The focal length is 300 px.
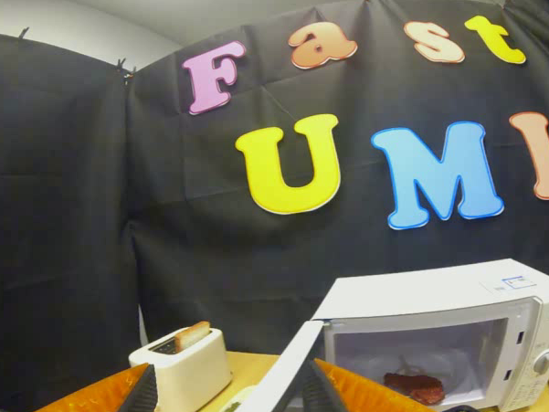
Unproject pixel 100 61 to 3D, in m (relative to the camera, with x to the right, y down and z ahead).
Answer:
(-0.650, -0.705, 0.919)

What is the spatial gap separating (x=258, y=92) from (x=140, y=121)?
1.451 feet

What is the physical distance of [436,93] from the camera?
2.370 ft

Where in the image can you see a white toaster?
(184, 369)

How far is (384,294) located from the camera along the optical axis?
16.76 inches

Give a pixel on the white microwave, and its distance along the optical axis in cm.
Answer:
(461, 320), 29.1 cm

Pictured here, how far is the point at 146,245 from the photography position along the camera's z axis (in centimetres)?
91.6

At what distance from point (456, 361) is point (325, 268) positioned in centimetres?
44.5

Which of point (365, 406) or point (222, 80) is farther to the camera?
point (222, 80)

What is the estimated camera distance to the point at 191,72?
0.997 meters

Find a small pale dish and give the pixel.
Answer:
(233, 404)

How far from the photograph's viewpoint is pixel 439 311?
0.994ft

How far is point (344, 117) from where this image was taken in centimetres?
81.3

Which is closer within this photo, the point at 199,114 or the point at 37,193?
the point at 37,193

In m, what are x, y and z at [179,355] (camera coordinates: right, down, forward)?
(-0.161, 0.297, 0.439)

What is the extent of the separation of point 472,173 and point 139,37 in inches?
89.06

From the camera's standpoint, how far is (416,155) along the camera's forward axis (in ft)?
2.404

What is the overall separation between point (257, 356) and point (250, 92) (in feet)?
2.999

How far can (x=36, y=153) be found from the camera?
2.169 ft

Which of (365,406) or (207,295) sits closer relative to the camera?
(365,406)
